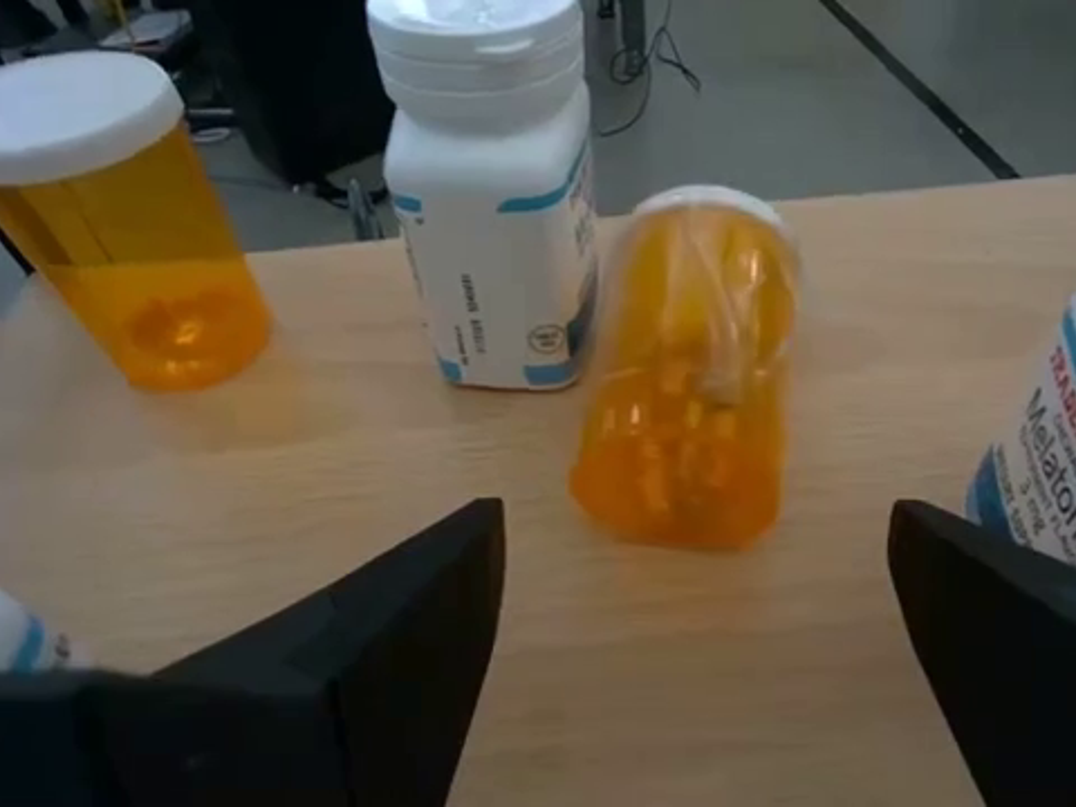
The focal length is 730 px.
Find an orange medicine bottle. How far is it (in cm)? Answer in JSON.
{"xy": [57, 133], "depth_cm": 13.4}
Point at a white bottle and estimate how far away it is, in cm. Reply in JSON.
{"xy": [480, 57], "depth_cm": 12.5}
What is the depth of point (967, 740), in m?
0.087
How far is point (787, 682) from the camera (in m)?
0.132
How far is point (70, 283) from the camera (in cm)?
15.4
